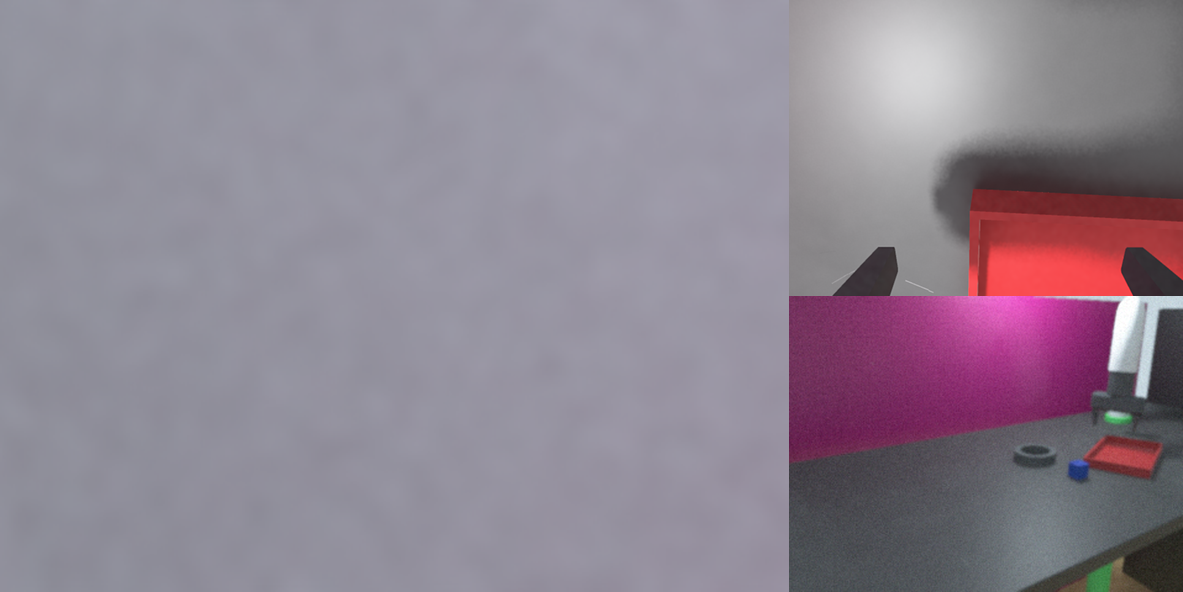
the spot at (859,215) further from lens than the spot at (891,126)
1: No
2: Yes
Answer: 2: Yes
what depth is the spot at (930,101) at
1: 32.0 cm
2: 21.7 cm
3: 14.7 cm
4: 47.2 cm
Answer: 3: 14.7 cm
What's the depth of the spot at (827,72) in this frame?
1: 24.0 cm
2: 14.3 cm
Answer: 2: 14.3 cm
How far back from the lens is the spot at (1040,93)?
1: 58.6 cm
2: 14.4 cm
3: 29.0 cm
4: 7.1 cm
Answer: 2: 14.4 cm
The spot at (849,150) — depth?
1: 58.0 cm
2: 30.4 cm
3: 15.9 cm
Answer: 3: 15.9 cm
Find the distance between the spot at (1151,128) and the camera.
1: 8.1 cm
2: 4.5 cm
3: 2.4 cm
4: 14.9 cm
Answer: 4: 14.9 cm
